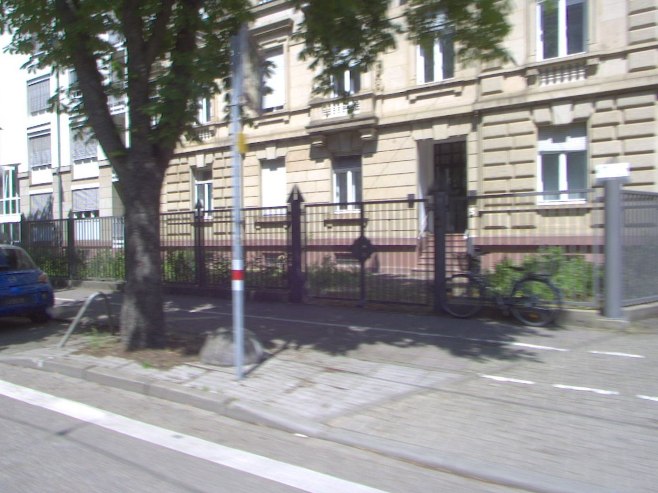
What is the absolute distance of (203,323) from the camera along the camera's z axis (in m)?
7.82

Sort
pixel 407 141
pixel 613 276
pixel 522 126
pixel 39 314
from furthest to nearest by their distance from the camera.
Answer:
pixel 407 141, pixel 522 126, pixel 39 314, pixel 613 276

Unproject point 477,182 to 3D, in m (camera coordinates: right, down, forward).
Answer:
(4.20, -1.75, 13.82)

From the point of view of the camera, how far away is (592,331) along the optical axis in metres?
7.15

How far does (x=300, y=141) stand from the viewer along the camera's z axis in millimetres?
16458

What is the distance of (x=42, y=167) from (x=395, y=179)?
64.8 ft

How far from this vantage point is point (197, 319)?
26.7 ft

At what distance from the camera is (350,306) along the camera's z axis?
921 cm

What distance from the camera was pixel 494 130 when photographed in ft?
43.9

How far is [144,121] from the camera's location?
5.88m

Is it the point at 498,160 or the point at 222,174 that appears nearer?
the point at 498,160

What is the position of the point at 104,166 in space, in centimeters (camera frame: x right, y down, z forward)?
(-1057, -359, 2139)

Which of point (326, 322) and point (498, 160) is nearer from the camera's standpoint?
point (326, 322)

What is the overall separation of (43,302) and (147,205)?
388 centimetres

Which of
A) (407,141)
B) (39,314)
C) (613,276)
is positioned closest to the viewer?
(613,276)

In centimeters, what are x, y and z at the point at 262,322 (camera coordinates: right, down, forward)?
(-112, 122, 784)

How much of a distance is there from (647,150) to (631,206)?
5.27 m

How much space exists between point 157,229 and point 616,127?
37.4 ft

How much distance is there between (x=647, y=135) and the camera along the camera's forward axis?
38.9 ft

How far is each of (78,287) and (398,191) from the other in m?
9.84

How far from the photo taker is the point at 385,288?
38.1 feet

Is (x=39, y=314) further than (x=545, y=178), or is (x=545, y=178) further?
(x=545, y=178)

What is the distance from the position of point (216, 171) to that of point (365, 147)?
6.14 meters
